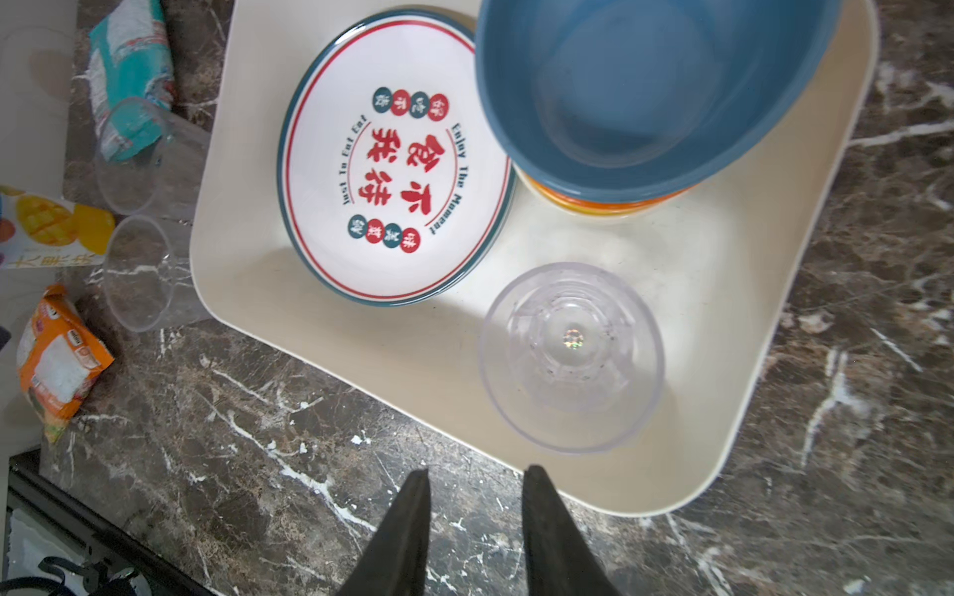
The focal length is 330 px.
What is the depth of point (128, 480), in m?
0.406
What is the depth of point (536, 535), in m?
0.073
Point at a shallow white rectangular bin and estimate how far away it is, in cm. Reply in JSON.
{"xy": [707, 255], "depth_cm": 21.3}
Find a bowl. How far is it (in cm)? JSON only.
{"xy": [631, 94], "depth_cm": 15.1}
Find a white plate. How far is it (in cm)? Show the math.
Pixel: (395, 177)
Edges: (347, 30), (429, 296)
Size in the image = √((429 − 347)² + (296 − 30)²) = 278 px
True size ≈ 19.9 cm
Depth = focal length × true size ÷ size in the image = 330 × 19.9 ÷ 278 = 23.6 cm
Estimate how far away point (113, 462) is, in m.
0.415
